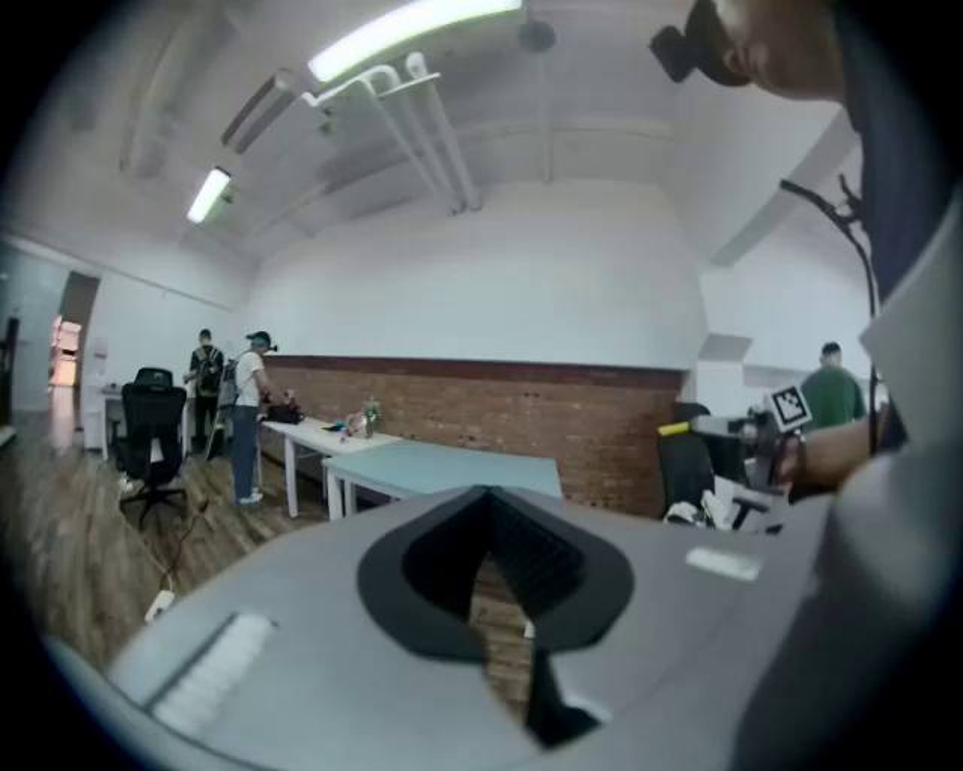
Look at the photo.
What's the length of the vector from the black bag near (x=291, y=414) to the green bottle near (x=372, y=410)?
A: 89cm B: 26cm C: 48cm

A: 89cm

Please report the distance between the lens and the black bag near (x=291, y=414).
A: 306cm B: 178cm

B: 178cm

